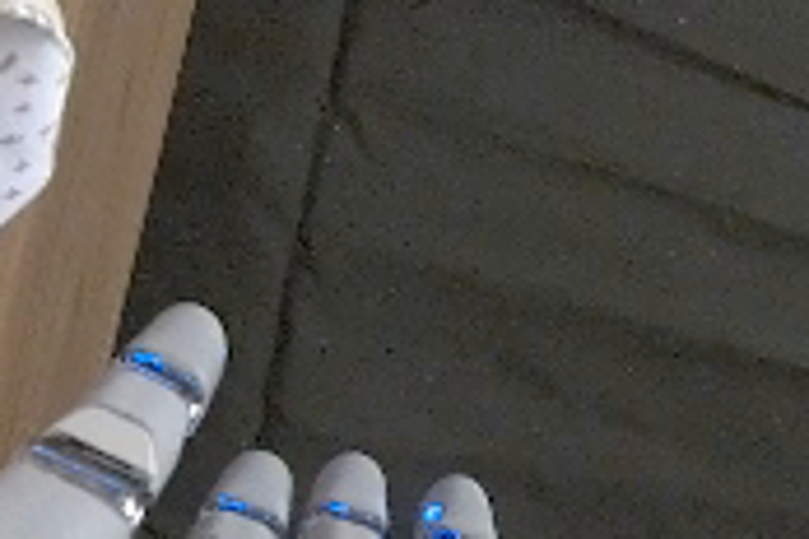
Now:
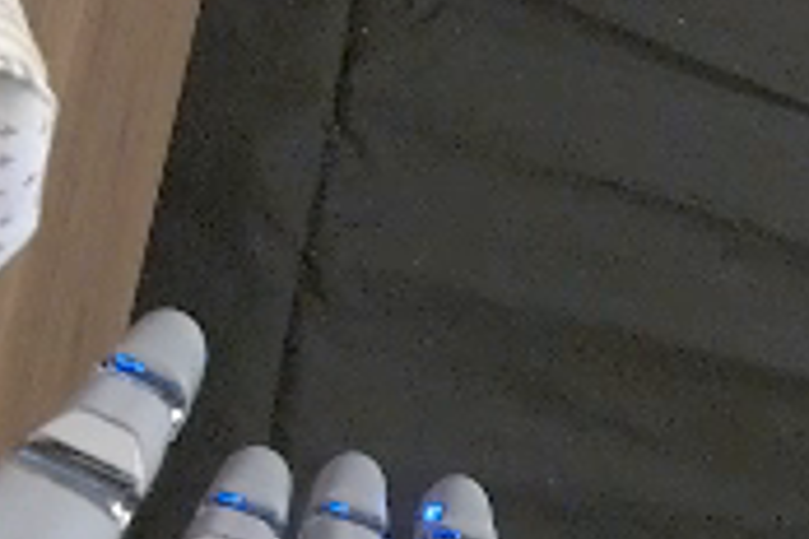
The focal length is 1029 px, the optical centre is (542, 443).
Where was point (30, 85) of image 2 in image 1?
[51, 36]
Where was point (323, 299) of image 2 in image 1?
[316, 276]
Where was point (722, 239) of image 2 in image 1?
[710, 226]
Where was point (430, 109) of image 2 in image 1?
[424, 91]
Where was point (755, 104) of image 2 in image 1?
[743, 94]
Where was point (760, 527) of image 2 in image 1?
[742, 509]
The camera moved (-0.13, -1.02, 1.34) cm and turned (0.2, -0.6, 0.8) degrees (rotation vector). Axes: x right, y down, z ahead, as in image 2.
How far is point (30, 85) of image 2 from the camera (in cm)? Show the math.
Match in image 1: (51, 36)
Lens distortion: small, but non-square pixels can throw off triangulation
Depth by eye ≈ 17.6 cm
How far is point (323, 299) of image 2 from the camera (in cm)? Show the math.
Match in image 1: (316, 276)
Lens distortion: small, but non-square pixels can throw off triangulation
Depth by eye ≈ 61.5 cm
